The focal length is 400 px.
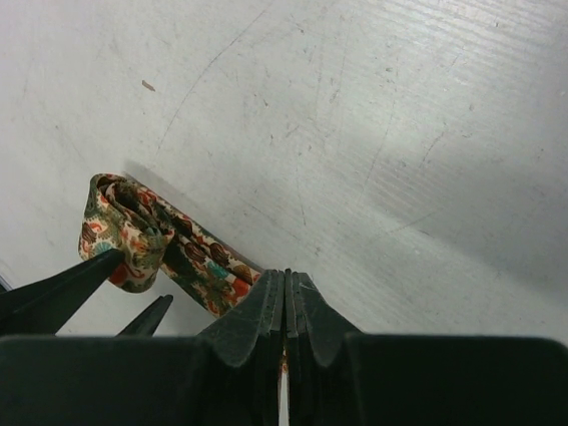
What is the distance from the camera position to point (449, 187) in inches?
6.46

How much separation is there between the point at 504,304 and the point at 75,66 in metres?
0.304

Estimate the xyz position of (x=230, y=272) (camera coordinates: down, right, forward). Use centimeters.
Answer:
(3.6, -3.3, 24.3)

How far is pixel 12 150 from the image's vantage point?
0.374 m

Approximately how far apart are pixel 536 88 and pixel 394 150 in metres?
0.057

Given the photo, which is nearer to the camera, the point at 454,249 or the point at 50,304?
the point at 454,249

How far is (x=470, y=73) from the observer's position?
0.482 ft

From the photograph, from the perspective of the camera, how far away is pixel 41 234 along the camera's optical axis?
1.297 ft

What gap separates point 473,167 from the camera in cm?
15.6

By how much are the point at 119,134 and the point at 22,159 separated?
0.530 ft

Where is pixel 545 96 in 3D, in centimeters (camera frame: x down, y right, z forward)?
(-4.1, 9.2, 13.6)

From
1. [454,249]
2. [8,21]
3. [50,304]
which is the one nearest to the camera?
[454,249]

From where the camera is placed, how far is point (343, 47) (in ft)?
0.560

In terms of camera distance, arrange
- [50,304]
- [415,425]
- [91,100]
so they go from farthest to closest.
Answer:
[91,100], [50,304], [415,425]

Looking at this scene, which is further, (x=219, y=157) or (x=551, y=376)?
(x=219, y=157)

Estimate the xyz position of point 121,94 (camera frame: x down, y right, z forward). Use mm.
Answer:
(-79, -108, 262)

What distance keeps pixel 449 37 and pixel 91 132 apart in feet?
0.832

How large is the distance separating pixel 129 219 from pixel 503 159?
0.673 ft

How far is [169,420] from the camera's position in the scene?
0.091 feet

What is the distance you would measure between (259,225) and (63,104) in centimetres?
19.6

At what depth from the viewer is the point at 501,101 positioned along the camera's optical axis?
0.144 meters

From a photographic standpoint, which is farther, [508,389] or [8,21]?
[8,21]

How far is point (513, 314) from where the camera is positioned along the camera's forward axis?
0.165 metres
